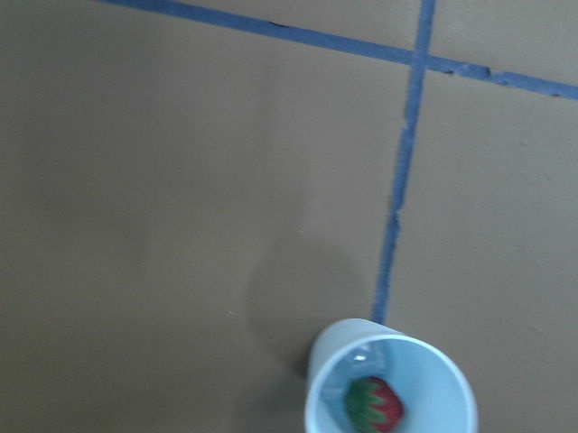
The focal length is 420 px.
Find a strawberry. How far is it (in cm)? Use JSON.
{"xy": [374, 408], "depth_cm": 25.3}
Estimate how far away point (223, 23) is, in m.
0.277
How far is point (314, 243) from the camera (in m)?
0.279
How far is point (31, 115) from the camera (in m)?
0.271
